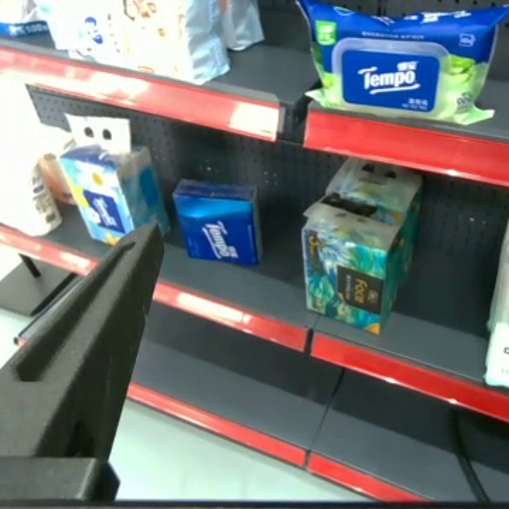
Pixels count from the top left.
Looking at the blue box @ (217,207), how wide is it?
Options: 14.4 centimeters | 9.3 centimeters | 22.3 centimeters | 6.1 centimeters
14.4 centimeters
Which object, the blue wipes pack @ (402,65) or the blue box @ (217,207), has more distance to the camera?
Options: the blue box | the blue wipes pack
the blue box
